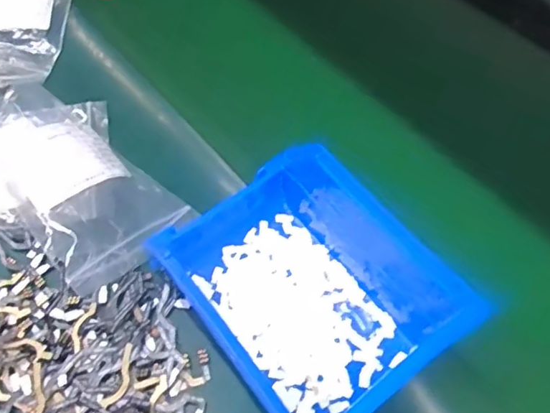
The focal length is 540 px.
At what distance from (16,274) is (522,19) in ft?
1.536

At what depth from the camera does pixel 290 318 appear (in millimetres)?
318

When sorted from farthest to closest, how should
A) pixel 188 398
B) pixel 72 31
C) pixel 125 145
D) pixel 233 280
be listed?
pixel 72 31
pixel 125 145
pixel 233 280
pixel 188 398

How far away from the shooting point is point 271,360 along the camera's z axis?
306mm

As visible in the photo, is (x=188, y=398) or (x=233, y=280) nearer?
(x=188, y=398)

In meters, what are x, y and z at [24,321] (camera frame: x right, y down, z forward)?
(-0.146, 0.066, 0.308)

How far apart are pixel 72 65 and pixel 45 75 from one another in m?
0.022

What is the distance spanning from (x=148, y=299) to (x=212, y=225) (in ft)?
0.192

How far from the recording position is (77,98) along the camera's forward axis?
388mm

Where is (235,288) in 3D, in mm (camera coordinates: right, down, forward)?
(-25, 48, 326)

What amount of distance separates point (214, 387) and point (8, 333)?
121 mm

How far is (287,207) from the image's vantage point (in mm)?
348

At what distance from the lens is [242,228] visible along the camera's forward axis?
33.7 centimetres

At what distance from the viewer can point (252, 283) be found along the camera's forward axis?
12.91 inches

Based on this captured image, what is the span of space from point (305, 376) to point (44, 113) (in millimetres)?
253

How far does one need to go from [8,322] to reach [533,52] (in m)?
0.473

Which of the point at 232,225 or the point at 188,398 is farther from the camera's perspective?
the point at 232,225

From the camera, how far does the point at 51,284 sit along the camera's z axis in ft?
1.061

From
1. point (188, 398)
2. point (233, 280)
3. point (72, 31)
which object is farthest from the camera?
point (72, 31)

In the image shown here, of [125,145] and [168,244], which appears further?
[125,145]

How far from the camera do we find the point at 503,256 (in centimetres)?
38.2

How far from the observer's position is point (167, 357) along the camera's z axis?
0.987ft

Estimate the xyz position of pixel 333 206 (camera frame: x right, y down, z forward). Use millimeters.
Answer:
(36, -1, 346)
